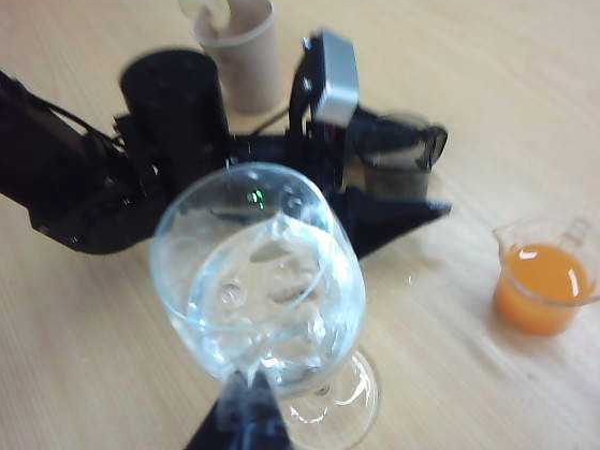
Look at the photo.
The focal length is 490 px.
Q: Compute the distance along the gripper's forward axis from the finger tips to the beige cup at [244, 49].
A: For the fingertips to be even with the beige cup at [244, 49], the arm must advance 35.7 centimetres.
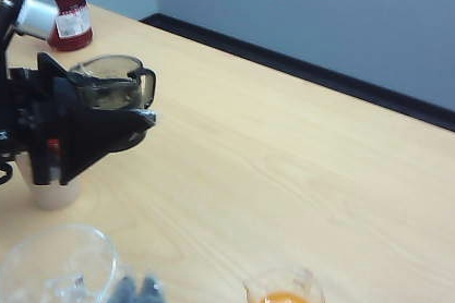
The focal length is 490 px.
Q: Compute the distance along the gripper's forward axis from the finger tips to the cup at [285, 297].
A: For the fingertips to be even with the cup at [285, 297], the arm must advance 20.7 centimetres.
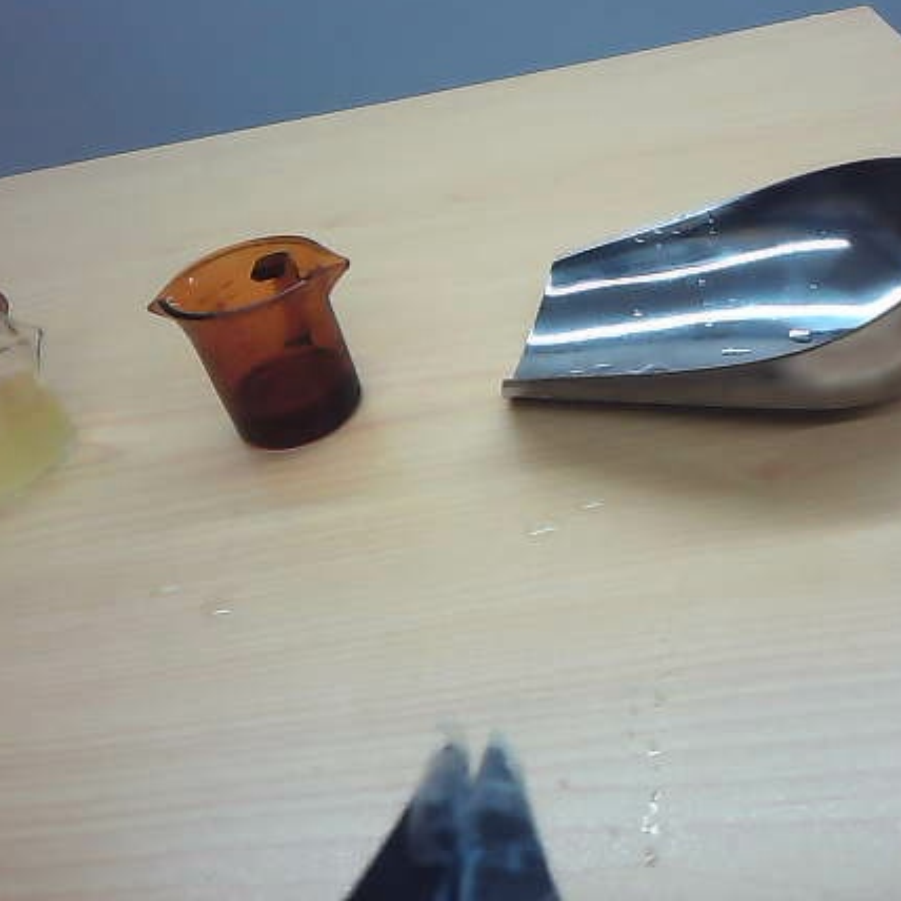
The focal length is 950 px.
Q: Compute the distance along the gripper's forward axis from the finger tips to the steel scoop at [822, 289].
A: For the fingertips to be even with the steel scoop at [822, 289], the arm must advance 24.5 centimetres.
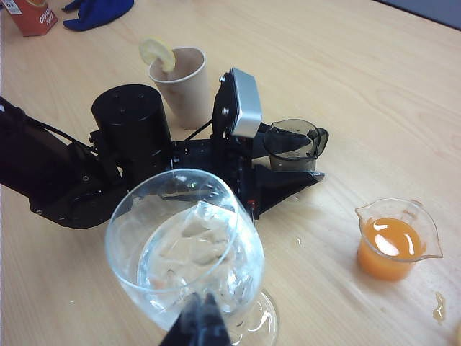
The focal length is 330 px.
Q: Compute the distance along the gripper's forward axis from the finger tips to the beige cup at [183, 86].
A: For the fingertips to be even with the beige cup at [183, 86], the arm must advance 34.1 centimetres.
